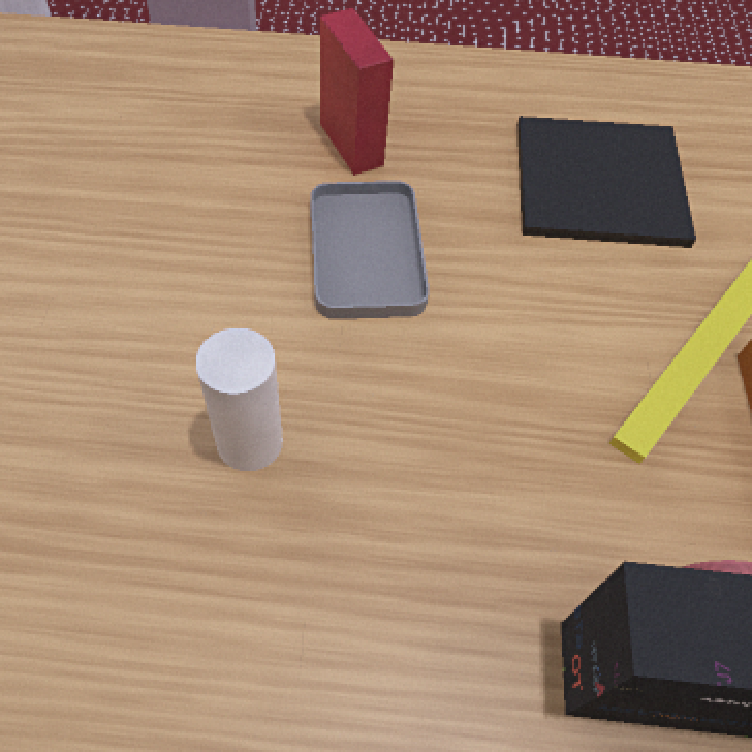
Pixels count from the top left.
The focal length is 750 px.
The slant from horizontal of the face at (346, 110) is 90 deg.
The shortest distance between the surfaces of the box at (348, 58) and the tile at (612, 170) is 89 millimetres.
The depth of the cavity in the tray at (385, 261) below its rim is 9 millimetres.
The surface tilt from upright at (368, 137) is 0 deg.
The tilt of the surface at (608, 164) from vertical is 90 deg.
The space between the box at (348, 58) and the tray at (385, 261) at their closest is 17 millimetres.
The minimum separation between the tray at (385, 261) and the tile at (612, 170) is 65 millimetres.
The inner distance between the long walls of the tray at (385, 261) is 62 millimetres.
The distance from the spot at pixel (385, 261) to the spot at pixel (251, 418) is 163 millimetres.
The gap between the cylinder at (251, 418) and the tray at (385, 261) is 73 millimetres.
